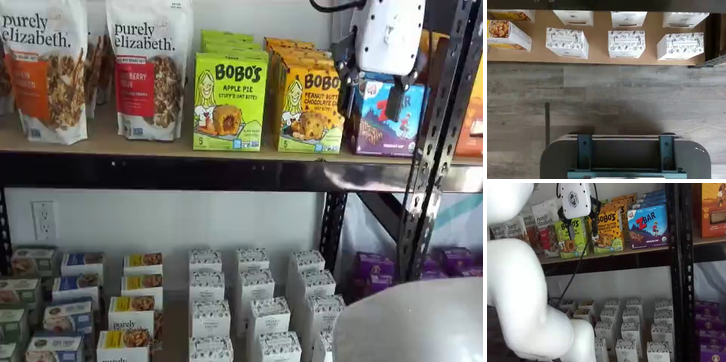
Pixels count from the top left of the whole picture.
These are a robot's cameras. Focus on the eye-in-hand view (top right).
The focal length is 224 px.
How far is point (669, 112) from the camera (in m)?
1.00
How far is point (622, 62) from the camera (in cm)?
94.1
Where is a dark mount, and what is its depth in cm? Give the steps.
Location: (625, 156)
Edge pixels: (541, 155), (709, 155)
Size in the image = 709 - 541 = 168 px
Actual size ≈ 49.9 cm
Distance from the camera = focal length * actual size / size in the image = 224 * 49.9 / 168 = 66.5 cm
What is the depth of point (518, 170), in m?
1.02
